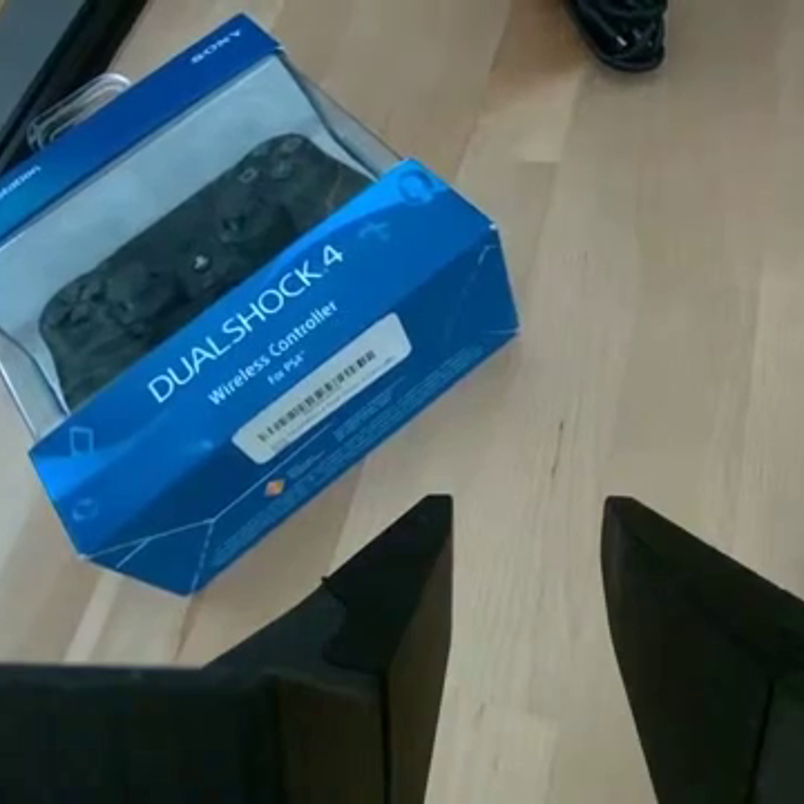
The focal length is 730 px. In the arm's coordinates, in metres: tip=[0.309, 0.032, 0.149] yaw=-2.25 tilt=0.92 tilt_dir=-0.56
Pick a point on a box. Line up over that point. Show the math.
Box: at (226, 365)
Going straight down, the gripper lands at: (565, 712)
Offset right in the picture ~ -0.102 m
Offset up in the picture ~ 0.098 m
Picture right, in the arm's axes = (cos(yaw), sin(yaw)) = (cos(-2.25), sin(-2.25)) = (-0.628, -0.778)
Picture up, in the arm's axes = (-sin(yaw), cos(yaw)) = (0.778, -0.628)
Move = offset right * picture right + offset up * picture up = -0.102 * (-0.628, -0.778) + 0.098 * (0.778, -0.628) = (0.140, 0.018) m
Goal = tip + move = (0.309, 0.032) + (0.140, 0.018) = (0.449, 0.050) m
Distance to move = sqrt(0.140**2 + 0.018**2) = 0.141 m
Lined up before moving (within 0.02 m)? 0.141 >= 0.02, so no
